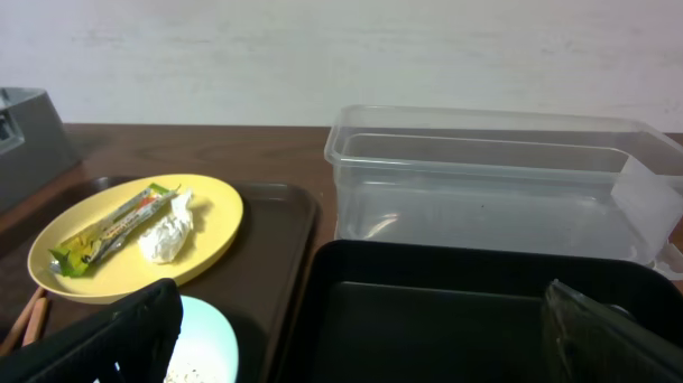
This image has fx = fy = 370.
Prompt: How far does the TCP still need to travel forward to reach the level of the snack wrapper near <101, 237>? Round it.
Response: 21 centimeters

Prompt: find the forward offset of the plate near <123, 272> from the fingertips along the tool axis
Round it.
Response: 18 centimeters

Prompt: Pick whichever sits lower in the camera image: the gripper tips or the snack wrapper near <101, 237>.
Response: The gripper tips

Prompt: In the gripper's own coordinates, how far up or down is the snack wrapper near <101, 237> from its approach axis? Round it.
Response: Down: 12 centimeters

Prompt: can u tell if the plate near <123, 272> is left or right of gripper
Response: Left

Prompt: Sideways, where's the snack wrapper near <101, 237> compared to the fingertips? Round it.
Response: Left: 24 centimeters

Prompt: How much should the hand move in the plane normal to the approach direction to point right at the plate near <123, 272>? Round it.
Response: Left: 20 centimeters, down: 14 centimeters

